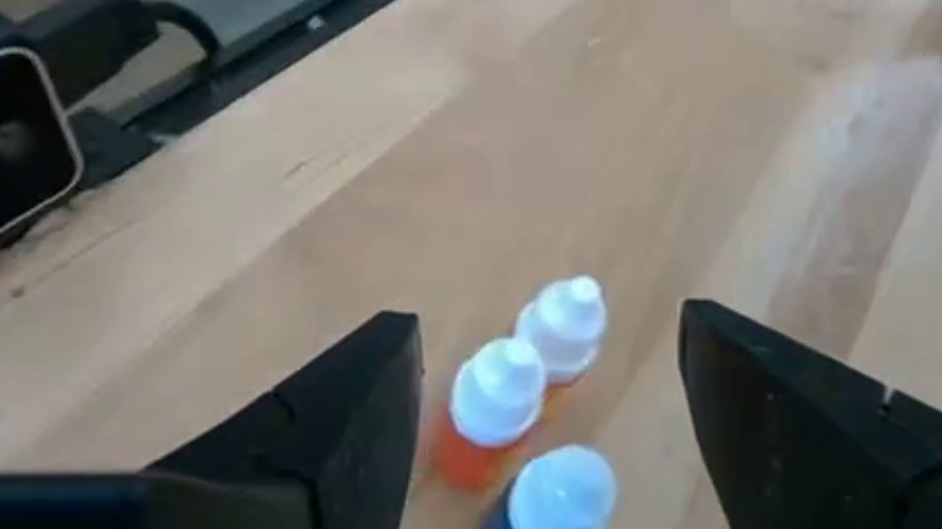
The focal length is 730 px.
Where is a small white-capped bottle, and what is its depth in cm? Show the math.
Position in the image: (561, 321)
Edge pixels: (543, 290), (593, 363)
Apparent size = √((593 − 543)² + (363 − 290)²) = 88 px
Physical size ≈ 1.8 cm
Depth = focal length × physical size ÷ apparent size = 730 × 1.8 ÷ 88 = 14.9 cm
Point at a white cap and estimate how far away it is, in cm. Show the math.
Position in the image: (561, 494)
Edge pixels: (512, 528), (615, 477)
Apparent size = √((615 − 512)² + (528 − 477)²) = 115 px
Physical size ≈ 2.0 cm
Depth = focal length × physical size ÷ apparent size = 730 × 2.0 ÷ 115 = 12.7 cm
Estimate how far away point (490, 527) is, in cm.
15.2
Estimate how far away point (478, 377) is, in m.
0.134
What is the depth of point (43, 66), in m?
0.151
